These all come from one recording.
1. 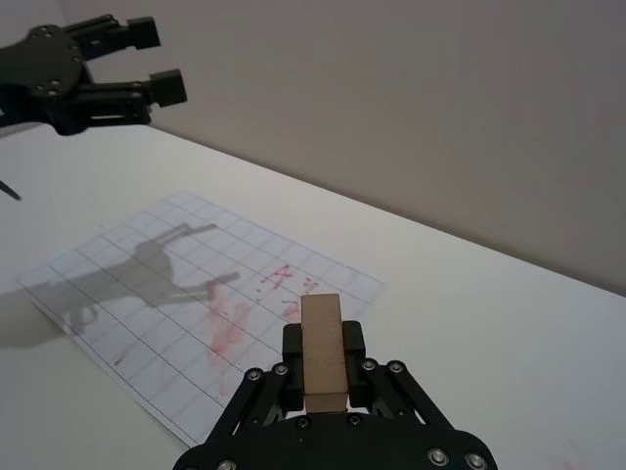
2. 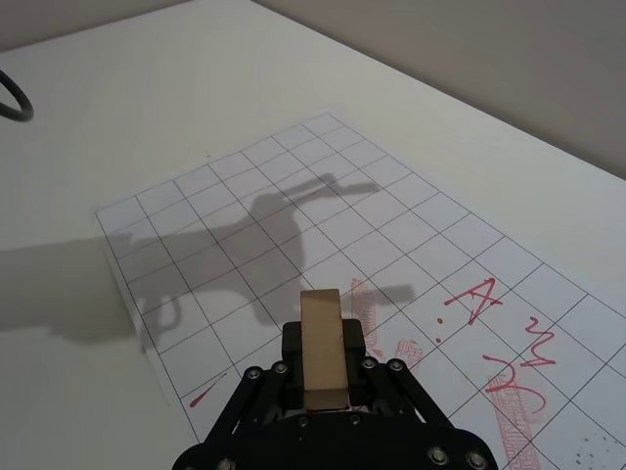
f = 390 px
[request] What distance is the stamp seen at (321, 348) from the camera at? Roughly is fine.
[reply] ~6 inches
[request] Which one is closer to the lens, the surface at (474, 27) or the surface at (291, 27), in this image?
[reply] the surface at (474, 27)
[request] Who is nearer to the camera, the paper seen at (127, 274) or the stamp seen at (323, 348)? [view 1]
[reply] the stamp
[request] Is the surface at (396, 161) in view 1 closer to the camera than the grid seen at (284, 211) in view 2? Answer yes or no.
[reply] no
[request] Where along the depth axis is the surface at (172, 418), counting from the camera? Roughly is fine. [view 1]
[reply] ~10 inches
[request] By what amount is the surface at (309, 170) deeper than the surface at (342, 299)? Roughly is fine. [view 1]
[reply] ~5 inches
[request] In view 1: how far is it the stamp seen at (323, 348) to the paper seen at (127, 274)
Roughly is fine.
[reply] ~11 inches
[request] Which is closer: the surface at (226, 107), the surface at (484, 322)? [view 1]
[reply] the surface at (484, 322)
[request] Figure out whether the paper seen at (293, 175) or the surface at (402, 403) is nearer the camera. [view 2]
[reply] the surface at (402, 403)
